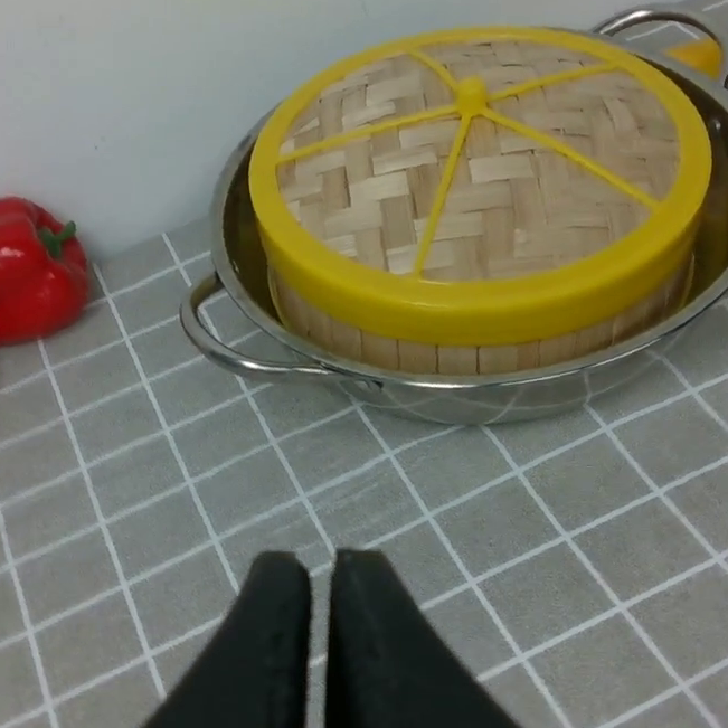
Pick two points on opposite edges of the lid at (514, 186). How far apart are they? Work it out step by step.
Actual size ≈ 21.1 cm
Opposite edges: (249, 186), (707, 186)
Size in pixels = 707 - 249 = 458 px
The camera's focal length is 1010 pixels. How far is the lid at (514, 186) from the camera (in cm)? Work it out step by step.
Depth = focal length * actual size / size in pixels = 1010 * 21.1 / 458 = 46.5 cm
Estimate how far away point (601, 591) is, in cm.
42.5
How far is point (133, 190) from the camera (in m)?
0.629
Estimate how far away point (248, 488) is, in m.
0.496
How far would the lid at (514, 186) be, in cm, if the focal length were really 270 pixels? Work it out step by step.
Depth = focal length * actual size / size in pixels = 270 * 21.1 / 458 = 12.4 cm
